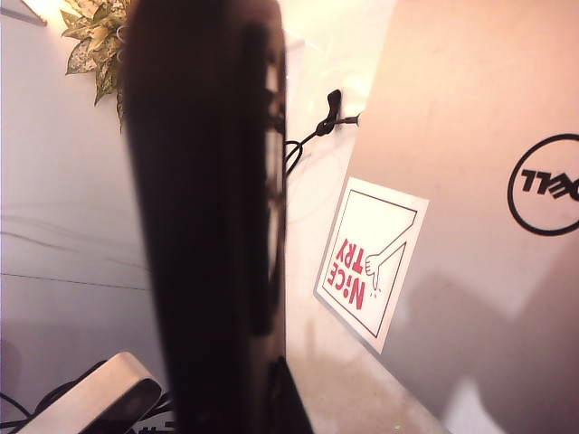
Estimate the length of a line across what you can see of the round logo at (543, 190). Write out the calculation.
Actual size ≈ 3.8 cm
Edge pixels: (543, 140), (543, 235)
Apparent size = 235 - 140 = 95 px
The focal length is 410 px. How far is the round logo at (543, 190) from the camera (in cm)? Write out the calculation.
Distance = focal length × actual size / apparent size = 410 × 3.8 / 95 = 16.4 cm
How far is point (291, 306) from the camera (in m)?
0.39
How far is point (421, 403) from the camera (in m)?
0.20
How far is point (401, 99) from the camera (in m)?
0.26
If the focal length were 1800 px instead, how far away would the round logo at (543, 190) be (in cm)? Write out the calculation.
Distance = focal length × actual size / apparent size = 1800 × 3.8 / 95 = 72.0 cm
